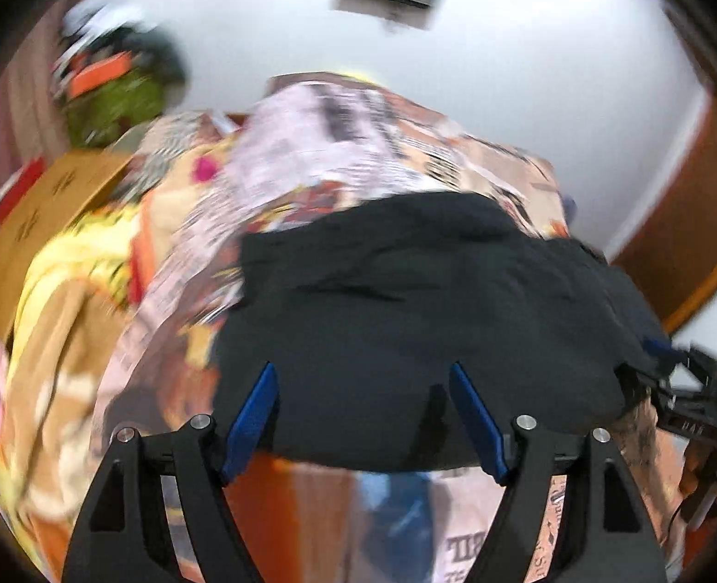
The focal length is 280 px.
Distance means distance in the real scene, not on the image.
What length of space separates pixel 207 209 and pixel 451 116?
4.055 feet

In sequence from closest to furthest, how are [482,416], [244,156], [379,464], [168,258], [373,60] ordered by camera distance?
1. [482,416]
2. [379,464]
3. [168,258]
4. [244,156]
5. [373,60]

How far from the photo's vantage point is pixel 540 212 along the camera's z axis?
529 mm

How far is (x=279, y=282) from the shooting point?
19.5cm

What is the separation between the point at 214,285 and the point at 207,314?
0.034m

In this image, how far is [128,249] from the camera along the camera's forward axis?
241 millimetres

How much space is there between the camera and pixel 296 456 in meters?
0.144

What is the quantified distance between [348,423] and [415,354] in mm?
55

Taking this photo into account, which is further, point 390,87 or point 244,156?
point 390,87

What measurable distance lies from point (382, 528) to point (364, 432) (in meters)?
0.064

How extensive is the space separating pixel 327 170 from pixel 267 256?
8.68 inches

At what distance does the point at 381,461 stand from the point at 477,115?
4.692ft

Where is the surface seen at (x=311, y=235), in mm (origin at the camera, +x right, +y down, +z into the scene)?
(-34, -40, 200)

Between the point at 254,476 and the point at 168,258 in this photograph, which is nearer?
the point at 254,476

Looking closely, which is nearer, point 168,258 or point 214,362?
point 214,362

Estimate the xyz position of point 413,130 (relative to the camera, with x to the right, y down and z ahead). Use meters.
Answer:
(0.111, -0.330, 0.508)

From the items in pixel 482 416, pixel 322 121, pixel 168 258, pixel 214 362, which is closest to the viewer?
pixel 482 416

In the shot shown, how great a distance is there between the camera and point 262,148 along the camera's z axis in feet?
1.171

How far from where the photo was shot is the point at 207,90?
99.1cm

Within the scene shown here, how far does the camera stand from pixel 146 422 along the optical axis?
0.522 ft

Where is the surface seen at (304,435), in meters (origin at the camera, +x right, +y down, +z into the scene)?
(-0.031, 0.081, 0.143)

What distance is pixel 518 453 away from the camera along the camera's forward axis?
0.195 feet

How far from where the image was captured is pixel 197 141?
615 millimetres
